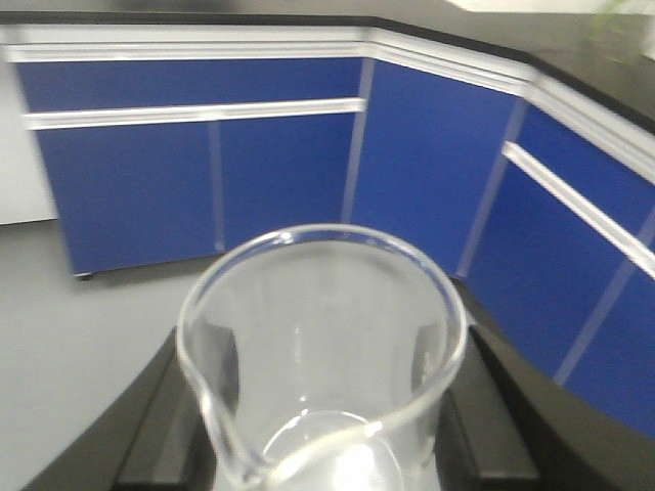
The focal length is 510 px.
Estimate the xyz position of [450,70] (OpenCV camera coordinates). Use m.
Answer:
(0.291, -0.377, 1.204)

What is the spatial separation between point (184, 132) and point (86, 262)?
0.448 m

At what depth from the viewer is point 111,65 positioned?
108.4 cm

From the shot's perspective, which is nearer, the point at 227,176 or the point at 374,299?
the point at 374,299

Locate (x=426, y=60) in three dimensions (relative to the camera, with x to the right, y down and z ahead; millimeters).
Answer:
(237, -404, 1218)

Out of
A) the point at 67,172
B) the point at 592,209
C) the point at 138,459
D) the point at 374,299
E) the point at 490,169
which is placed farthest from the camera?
the point at 490,169

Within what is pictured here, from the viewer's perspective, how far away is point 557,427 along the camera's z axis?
0.243 feet

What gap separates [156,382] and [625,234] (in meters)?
1.078

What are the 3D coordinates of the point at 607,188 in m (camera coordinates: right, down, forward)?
(0.549, -0.081, 1.005)

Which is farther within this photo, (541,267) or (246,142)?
(246,142)

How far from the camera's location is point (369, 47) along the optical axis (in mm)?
1264

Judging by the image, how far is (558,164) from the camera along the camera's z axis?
111.3cm

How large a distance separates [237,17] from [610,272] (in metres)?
0.935

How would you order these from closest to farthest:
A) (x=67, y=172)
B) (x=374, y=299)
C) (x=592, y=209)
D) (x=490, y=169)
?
(x=374, y=299), (x=592, y=209), (x=67, y=172), (x=490, y=169)

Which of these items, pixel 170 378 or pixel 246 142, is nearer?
pixel 170 378

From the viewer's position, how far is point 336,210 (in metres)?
1.535

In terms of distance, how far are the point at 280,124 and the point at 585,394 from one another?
95.5cm

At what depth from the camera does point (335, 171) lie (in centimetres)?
144.7

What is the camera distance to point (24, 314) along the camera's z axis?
1343 mm

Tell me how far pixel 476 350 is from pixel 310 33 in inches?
46.87

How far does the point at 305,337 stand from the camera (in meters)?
0.133

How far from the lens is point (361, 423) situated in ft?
0.398

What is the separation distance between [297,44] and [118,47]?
1.282 ft
